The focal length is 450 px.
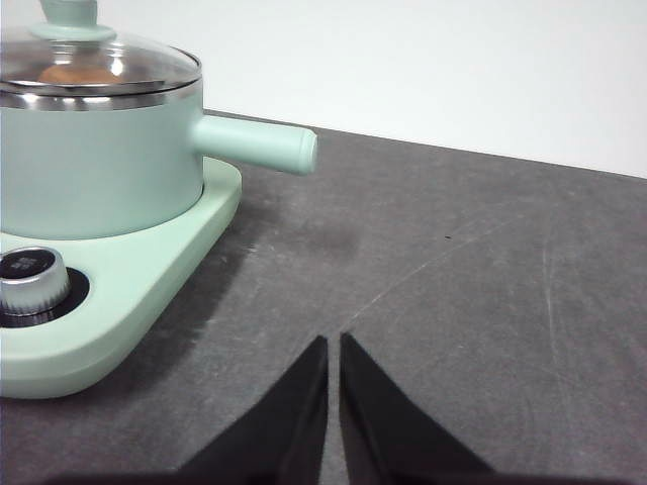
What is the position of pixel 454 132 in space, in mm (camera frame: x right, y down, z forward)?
(187, -165, 696)

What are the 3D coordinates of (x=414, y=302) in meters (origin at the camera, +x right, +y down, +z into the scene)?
(0.066, 0.049, 0.359)

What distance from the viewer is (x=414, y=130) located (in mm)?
703

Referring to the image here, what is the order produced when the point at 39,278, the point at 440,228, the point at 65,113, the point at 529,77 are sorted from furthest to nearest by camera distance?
the point at 529,77 > the point at 440,228 > the point at 65,113 > the point at 39,278

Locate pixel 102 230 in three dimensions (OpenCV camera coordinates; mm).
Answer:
(-142, -6, 284)

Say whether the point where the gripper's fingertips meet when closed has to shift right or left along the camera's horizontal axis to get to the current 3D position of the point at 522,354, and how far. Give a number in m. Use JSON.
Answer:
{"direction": "right", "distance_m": 0.133}

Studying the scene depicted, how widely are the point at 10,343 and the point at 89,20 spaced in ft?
0.661

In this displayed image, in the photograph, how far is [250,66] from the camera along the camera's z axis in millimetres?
694

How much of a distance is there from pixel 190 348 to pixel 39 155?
141 millimetres

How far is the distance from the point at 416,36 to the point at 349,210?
31.6 cm

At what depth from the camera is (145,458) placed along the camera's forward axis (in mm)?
226

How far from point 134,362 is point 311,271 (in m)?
0.153

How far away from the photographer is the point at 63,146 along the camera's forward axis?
0.824 feet

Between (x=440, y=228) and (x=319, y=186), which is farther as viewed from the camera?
(x=319, y=186)

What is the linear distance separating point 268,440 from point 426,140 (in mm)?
680

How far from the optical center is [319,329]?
0.320m

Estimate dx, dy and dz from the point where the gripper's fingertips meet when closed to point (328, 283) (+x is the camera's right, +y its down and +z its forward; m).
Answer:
(-0.004, 0.005, 0.244)

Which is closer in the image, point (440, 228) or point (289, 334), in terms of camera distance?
point (289, 334)

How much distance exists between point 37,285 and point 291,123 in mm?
549

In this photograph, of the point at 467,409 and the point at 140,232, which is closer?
the point at 467,409

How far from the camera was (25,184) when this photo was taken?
0.854 feet

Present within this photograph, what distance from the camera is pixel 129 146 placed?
268mm

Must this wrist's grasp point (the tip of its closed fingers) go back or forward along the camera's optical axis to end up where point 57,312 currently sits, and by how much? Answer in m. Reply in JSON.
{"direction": "forward", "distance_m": 0.102}

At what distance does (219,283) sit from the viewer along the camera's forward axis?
13.82 inches

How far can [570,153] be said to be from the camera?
0.685m

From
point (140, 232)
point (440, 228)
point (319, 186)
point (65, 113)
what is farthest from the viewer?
point (319, 186)

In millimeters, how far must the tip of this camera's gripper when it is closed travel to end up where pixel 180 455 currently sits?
153
